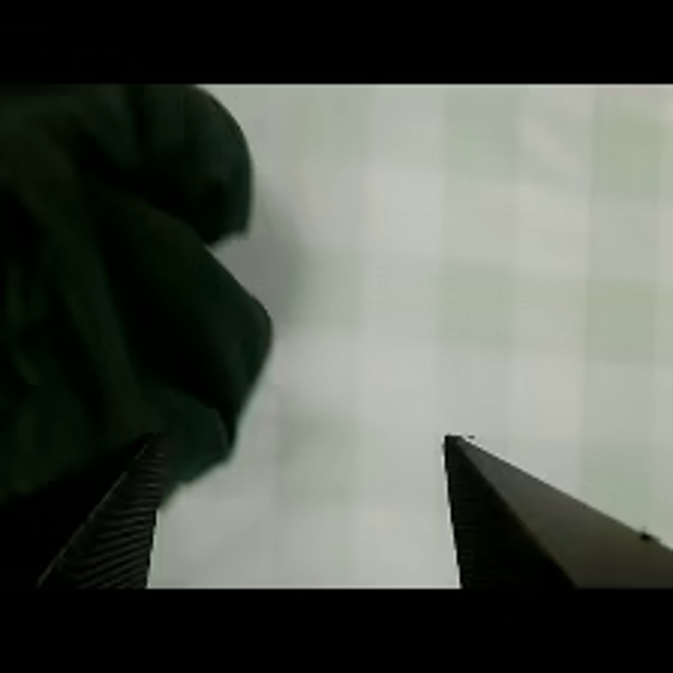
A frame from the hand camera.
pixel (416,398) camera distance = 34.9 cm.
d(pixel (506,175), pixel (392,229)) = 6.3 cm.
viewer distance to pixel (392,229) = 34.6 cm.
